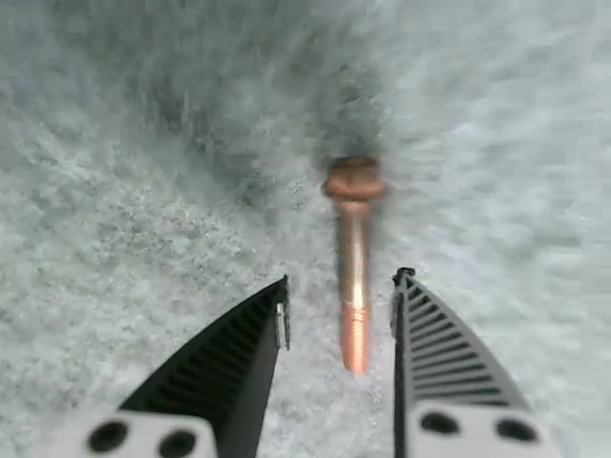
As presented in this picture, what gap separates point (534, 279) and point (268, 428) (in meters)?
0.105

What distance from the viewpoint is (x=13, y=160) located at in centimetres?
12.4

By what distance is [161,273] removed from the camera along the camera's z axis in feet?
0.443

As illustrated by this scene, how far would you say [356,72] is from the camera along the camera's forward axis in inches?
4.85

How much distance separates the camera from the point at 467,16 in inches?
4.77

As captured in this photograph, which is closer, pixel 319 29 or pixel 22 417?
pixel 319 29

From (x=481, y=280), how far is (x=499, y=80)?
0.204 ft

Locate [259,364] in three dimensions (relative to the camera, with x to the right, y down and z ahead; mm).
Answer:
(-11, 33, 103)

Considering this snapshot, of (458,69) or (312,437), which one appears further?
(312,437)

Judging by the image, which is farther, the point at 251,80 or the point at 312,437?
the point at 312,437

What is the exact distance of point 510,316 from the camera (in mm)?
146

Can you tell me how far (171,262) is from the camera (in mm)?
134

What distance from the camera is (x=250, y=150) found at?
12.7cm

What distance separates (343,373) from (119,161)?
0.327ft

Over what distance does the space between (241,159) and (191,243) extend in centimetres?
3.0

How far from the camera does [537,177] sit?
0.440 ft

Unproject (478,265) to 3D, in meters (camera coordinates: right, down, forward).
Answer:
(0.056, 0.012, 0.141)

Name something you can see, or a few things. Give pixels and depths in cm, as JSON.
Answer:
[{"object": "copper bolt", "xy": [353, 273], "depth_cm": 13.0}]
